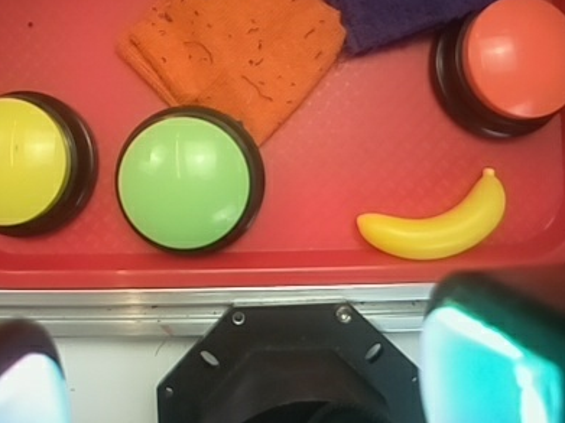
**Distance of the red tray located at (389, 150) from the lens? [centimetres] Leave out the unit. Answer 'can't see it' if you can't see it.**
29.7

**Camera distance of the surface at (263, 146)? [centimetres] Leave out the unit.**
29.0

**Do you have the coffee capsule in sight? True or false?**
False.

